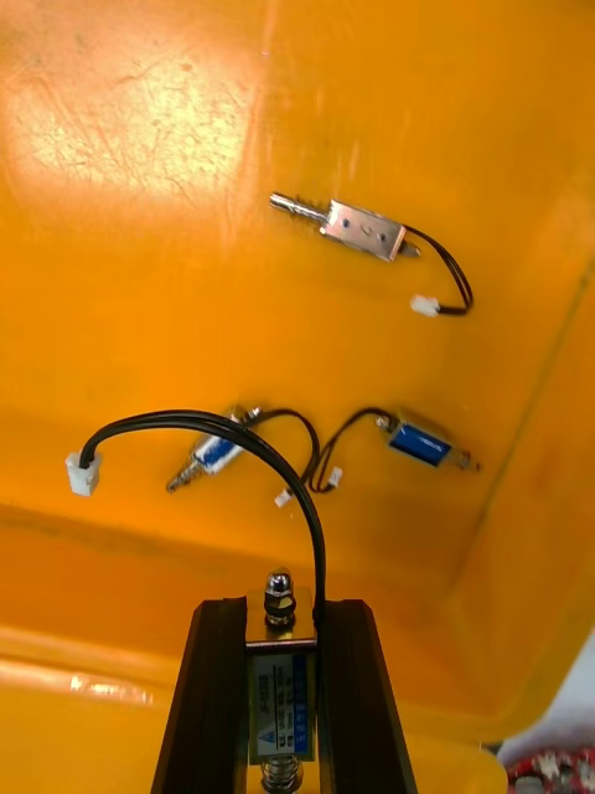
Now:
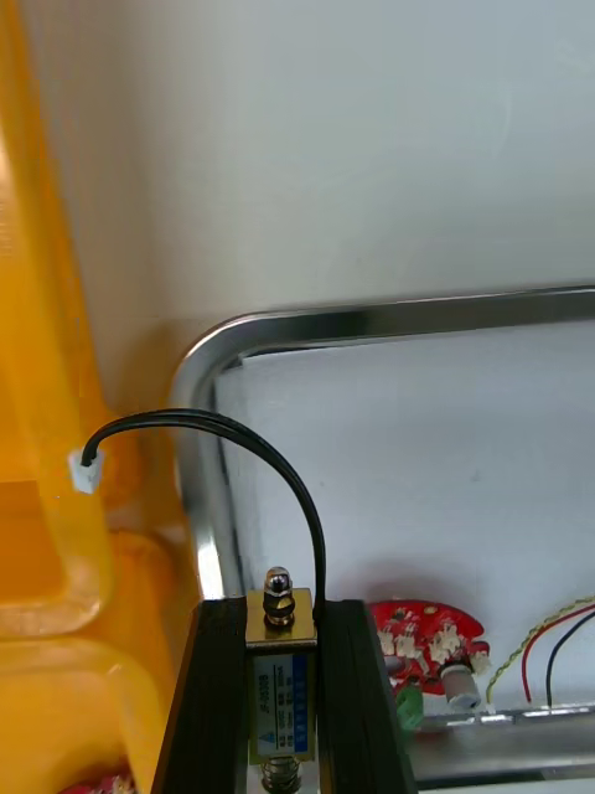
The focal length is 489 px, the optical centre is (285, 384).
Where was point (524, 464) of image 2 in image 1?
out of view
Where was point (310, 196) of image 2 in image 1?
out of view
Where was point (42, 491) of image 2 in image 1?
[538, 656]
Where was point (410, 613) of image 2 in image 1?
out of view
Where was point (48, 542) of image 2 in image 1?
[442, 659]
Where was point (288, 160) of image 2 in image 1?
out of view
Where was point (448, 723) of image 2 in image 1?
out of view
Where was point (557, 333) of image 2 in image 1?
out of view
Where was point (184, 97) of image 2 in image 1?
out of view
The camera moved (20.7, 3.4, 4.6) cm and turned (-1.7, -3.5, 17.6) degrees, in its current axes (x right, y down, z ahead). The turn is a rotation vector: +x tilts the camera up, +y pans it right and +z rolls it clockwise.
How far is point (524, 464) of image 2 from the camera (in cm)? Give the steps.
Same point in image 1: out of view, so can't triangulate
Estimated depth ~ 21.3 cm
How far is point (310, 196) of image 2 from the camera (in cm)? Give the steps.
Same point in image 1: out of view, so can't triangulate
Estimated depth ~ 17.5 cm
